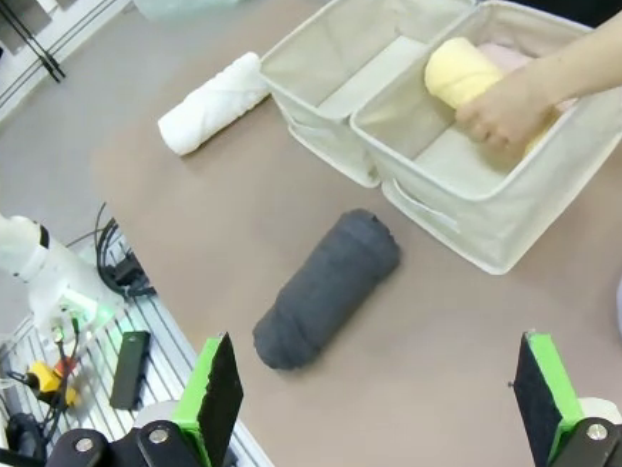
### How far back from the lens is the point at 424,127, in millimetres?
I'd estimate 674 mm.

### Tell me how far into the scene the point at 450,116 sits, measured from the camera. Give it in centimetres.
Maybe 68.9 cm.

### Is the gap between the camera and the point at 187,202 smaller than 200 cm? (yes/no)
yes

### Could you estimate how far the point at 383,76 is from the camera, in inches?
That's 32.2 in.

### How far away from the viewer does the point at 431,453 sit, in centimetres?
I'd say 49.7 cm.

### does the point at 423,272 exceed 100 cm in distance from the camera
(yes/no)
no

